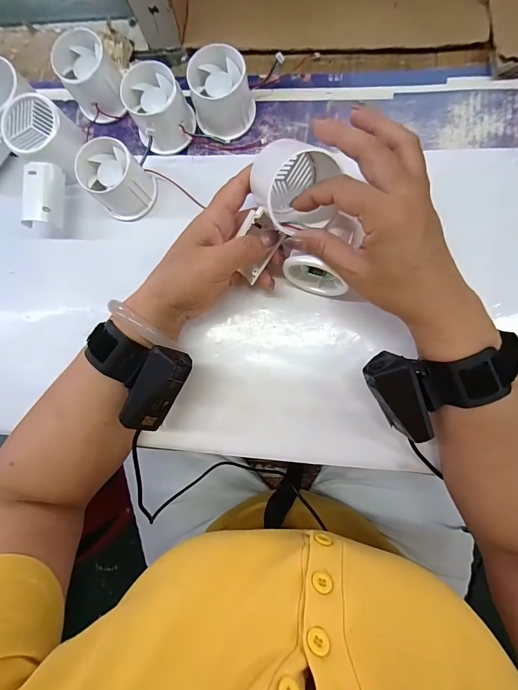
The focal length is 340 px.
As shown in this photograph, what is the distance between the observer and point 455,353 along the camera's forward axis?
8.83 inches

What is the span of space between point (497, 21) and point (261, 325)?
0.343 m

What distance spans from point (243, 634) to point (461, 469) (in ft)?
0.623

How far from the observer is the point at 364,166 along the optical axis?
22.4 centimetres

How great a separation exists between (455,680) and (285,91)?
45.4 centimetres

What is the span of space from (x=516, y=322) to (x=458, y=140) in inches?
6.82

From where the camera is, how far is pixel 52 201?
31.9cm

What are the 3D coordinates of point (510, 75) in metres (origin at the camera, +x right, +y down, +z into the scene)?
(0.224, -0.240, 0.301)

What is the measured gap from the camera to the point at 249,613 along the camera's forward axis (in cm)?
19.8

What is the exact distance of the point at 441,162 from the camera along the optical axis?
0.310 m

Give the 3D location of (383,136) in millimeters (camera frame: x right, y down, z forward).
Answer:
(83, -140, 227)

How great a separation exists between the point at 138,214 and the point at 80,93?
12.2cm

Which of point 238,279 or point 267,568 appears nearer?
point 267,568

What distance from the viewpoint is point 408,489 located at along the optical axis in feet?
1.290

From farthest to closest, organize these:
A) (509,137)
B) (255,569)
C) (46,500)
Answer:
(509,137)
(46,500)
(255,569)

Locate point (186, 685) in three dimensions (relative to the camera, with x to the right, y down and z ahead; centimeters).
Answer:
(-3.5, 16.6, 16.4)

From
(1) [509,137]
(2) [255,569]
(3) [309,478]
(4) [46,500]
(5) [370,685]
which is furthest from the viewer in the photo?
(3) [309,478]

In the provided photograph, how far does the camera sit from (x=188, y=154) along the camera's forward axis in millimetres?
341

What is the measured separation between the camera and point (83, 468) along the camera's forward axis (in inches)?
11.08

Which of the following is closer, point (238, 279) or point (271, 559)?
point (271, 559)

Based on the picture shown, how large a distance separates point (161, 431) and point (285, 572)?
15.8 centimetres

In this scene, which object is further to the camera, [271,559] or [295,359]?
[295,359]

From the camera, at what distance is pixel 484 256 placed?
0.301m
